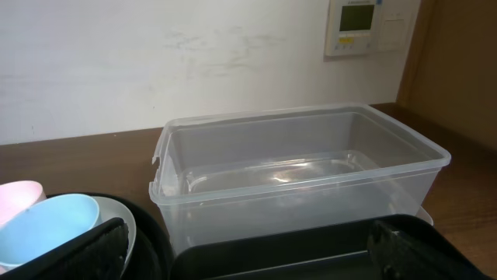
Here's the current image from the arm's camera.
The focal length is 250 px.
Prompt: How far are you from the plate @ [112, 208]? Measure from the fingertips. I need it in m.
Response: 0.297 m.

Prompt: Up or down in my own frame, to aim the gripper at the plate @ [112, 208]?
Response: Down.

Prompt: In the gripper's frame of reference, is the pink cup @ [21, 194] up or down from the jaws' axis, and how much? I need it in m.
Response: 0.091 m down.

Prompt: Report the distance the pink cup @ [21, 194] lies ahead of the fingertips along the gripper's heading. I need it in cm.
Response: 14.2 cm.

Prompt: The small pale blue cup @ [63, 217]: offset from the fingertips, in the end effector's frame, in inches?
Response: 7.1 in to the left / 3.9 in down / 4.6 in forward.

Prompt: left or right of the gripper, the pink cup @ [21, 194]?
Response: Left.

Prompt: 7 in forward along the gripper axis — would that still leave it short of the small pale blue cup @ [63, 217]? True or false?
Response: False.

